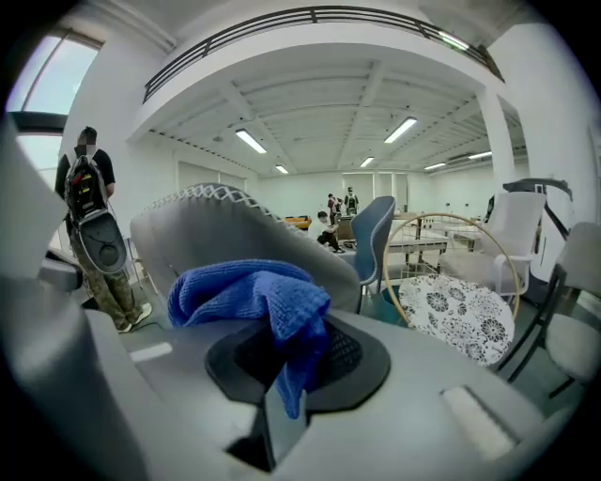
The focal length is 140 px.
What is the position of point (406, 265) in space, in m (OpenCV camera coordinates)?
(1.046, 0.279, 1.245)

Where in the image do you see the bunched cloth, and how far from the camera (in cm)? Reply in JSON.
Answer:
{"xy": [254, 296], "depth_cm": 8.0}

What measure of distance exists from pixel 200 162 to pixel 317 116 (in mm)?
3126

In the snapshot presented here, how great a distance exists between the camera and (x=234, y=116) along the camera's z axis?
193.5cm

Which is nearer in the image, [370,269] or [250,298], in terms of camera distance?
[250,298]

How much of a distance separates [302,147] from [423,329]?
177.73 inches

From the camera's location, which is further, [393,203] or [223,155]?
[223,155]

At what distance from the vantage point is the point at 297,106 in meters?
1.940

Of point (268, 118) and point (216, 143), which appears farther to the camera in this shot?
point (216, 143)

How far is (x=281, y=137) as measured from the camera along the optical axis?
3071 mm

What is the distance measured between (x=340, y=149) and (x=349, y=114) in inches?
72.47

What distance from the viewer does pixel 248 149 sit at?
3.544m

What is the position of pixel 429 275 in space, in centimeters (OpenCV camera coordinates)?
(52.5, 15.7, 46.3)

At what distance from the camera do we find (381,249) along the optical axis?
21.83 inches

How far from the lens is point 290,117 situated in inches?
89.59

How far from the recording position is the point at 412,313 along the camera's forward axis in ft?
0.946

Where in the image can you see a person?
(109, 168)

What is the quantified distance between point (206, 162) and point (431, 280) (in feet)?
15.740

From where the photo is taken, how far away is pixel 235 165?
4445mm
